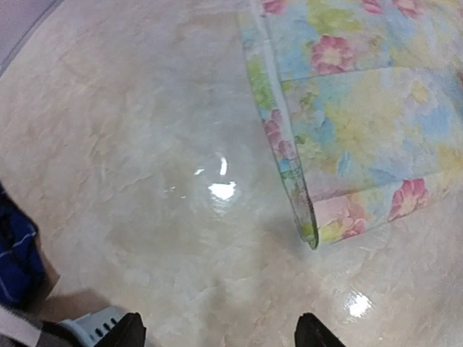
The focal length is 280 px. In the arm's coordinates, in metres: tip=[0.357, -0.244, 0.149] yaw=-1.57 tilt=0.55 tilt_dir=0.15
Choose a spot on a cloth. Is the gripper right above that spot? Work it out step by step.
Cloth: pixel (8, 264)
Where the gripper would land: (235, 262)
Offset right in the picture ≈ -0.213 m
Offset up in the picture ≈ -0.012 m
Picture right, in the arm's axes = (cos(yaw), sin(yaw)) = (cos(-1.57), sin(-1.57)) = (0.001, -1.000)
Picture up, in the arm's axes = (-sin(yaw), cos(yaw)) = (1.000, 0.001)
Move = offset right × picture right + offset up × picture up = -0.213 × (0.001, -1.000) + (-0.012) × (1.000, 0.001) = (-0.012, 0.213) m
Target = tip + move = (0.357, -0.244) + (-0.012, 0.213) = (0.345, -0.031) m
Distance to move = √((-0.012)² + 0.213²) = 0.213 m
Lined up (within 0.02 m)? 0.213 ≥ 0.02, so no
